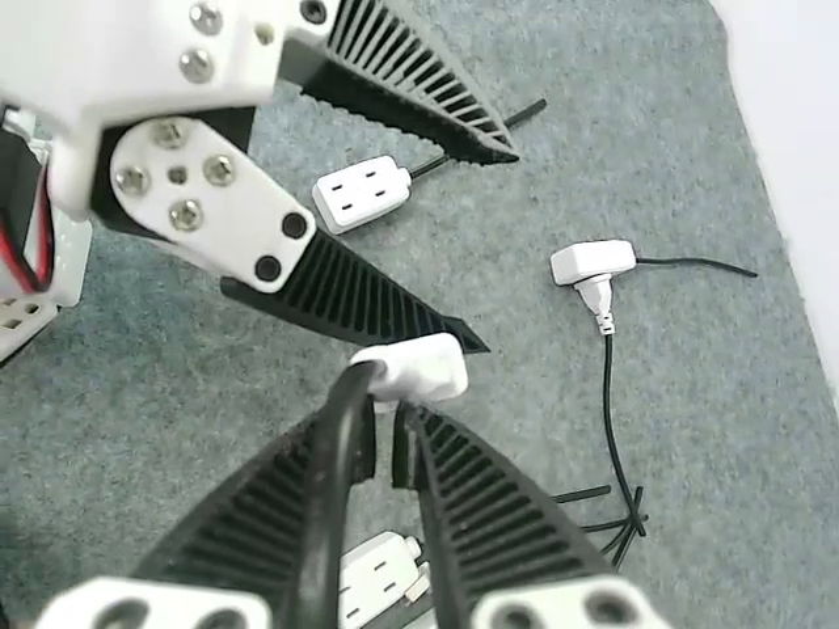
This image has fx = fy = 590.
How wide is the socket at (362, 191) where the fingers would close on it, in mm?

Around 32 millimeters across.

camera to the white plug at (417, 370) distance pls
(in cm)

11.9 centimeters from the camera.

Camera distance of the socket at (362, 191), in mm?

Around 328 millimeters.

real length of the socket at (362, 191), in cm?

Approximately 5.8 centimeters.

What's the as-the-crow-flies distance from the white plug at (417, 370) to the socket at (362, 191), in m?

They're about 0.227 meters apart.

